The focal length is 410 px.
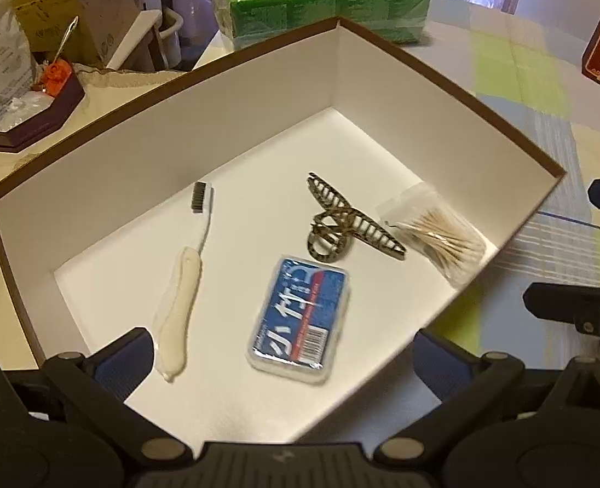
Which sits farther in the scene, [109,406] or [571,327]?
[571,327]

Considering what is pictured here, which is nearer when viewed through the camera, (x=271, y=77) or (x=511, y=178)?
(x=511, y=178)

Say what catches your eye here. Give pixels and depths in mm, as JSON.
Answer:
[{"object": "dark tray", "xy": [38, 128], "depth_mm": 750}, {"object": "blue floss case", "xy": [300, 322], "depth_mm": 275}, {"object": "white toothbrush", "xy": [185, 287], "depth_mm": 313}]

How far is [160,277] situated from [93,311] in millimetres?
65

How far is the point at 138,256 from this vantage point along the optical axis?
330 mm

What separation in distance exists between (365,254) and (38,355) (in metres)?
0.256

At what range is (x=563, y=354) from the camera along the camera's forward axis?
0.971ft

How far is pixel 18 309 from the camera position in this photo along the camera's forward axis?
186mm

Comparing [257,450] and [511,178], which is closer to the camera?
[257,450]

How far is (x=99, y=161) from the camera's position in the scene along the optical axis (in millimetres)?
278

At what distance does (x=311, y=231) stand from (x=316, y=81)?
0.156 metres

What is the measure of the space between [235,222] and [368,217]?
0.113 meters

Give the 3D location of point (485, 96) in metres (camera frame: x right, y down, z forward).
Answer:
(0.236, -0.185, 0.454)

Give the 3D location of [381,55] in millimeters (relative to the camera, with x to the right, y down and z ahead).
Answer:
(72, -163, 323)

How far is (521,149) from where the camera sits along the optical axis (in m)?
0.268

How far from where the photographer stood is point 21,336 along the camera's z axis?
0.557 metres

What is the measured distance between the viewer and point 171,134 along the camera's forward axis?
1.018 feet

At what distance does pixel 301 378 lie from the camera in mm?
281
